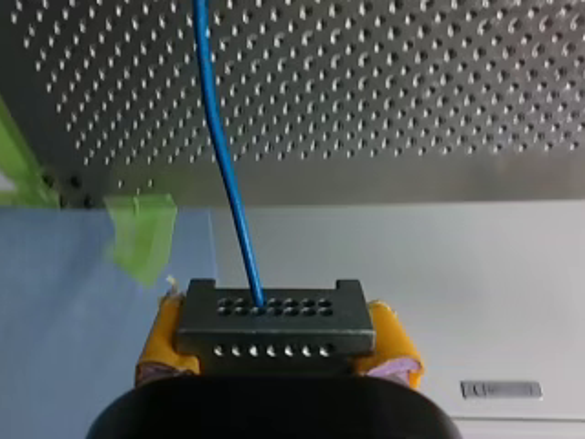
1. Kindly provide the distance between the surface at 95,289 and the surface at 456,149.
About 50.4 cm.
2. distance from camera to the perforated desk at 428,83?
About 42.3 cm.
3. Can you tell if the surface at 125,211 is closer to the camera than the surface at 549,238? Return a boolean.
True
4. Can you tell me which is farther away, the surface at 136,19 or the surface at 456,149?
The surface at 456,149.
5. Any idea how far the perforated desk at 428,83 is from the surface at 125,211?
About 31.7 cm.
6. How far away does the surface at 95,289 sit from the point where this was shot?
About 73.2 cm.
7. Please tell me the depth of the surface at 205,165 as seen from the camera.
About 50.0 cm.
